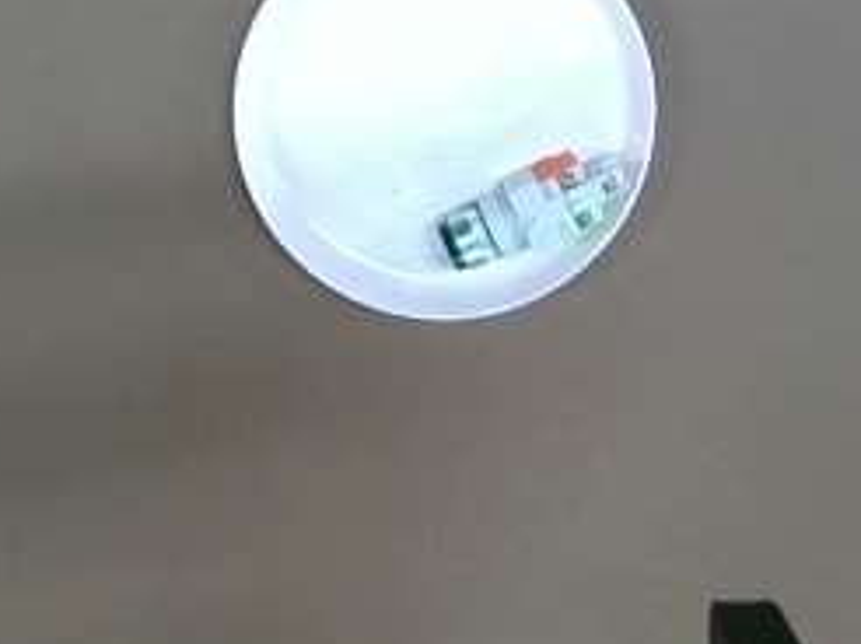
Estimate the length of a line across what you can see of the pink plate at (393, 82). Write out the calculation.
Physical size: about 18.6 cm
Opposite edges: (232, 112), (656, 112)
Size in the image = 656 - 232 = 424 px
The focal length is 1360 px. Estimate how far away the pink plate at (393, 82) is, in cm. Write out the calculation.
Depth = focal length * physical size / size in the image = 1360 * 18.6 / 424 = 59.7 cm
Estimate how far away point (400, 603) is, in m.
0.644
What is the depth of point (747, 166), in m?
0.614
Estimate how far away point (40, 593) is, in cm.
64.4
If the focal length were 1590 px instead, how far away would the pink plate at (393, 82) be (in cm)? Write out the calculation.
Depth = focal length * physical size / size in the image = 1590 * 18.6 / 424 = 69.8 cm
